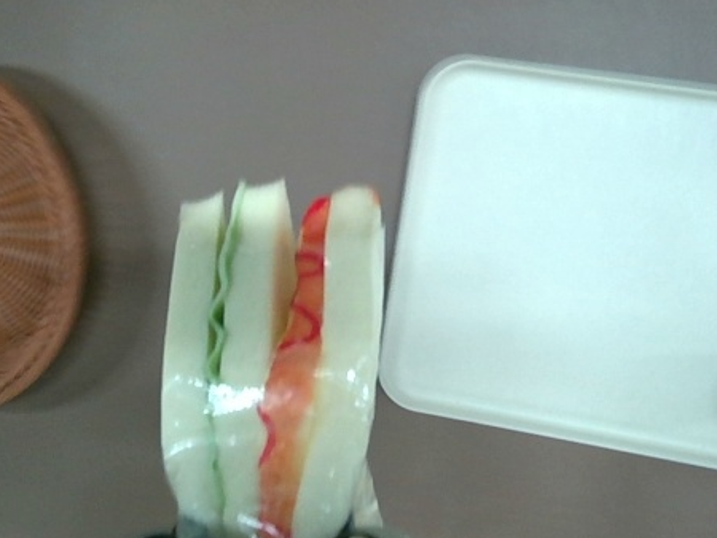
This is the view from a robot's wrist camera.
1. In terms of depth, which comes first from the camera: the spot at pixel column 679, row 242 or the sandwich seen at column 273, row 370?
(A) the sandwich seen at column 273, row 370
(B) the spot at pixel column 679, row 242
A
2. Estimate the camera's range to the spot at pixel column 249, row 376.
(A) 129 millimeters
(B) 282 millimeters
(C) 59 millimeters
A
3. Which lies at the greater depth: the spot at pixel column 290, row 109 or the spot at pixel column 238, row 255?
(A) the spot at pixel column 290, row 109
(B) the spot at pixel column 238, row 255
A
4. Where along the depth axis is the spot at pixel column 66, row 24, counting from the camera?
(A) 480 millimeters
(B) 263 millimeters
A
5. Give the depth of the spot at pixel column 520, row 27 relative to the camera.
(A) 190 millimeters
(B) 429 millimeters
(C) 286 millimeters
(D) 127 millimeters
B
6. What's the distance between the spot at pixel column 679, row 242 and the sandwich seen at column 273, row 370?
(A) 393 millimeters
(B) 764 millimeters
A
